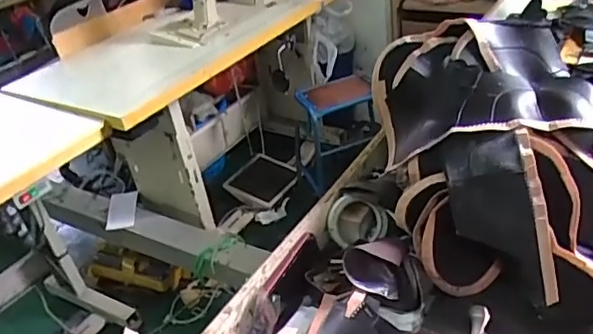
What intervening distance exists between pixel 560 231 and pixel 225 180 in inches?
61.93

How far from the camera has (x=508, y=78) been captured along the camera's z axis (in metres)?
0.86

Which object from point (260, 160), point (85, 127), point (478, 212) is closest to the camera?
point (478, 212)

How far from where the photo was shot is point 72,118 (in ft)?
4.69

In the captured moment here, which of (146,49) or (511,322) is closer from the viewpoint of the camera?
(511,322)

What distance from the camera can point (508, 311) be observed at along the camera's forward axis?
759 millimetres

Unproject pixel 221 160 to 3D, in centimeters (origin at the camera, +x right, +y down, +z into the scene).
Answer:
(-29.7, -2.5, 223.2)

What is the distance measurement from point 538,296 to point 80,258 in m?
1.73

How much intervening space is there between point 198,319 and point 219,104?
0.88 metres

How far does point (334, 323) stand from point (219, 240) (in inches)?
40.22

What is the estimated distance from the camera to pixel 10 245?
215.1cm

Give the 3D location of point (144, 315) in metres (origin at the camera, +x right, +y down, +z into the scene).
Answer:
(-0.494, 0.483, 1.840)

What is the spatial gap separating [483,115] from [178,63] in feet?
3.90

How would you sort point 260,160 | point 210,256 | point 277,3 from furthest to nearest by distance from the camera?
point 260,160
point 277,3
point 210,256

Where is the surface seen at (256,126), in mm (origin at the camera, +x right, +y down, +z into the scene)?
(-165, -169, 2351)

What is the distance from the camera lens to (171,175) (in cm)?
181.1

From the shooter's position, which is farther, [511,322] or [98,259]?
[98,259]

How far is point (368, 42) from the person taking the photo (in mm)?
2346

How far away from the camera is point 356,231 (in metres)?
0.92

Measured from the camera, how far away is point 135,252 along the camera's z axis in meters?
1.90

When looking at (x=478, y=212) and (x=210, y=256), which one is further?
(x=210, y=256)

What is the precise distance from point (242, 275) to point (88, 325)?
54.4 centimetres

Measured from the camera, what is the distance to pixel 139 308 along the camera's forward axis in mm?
1842
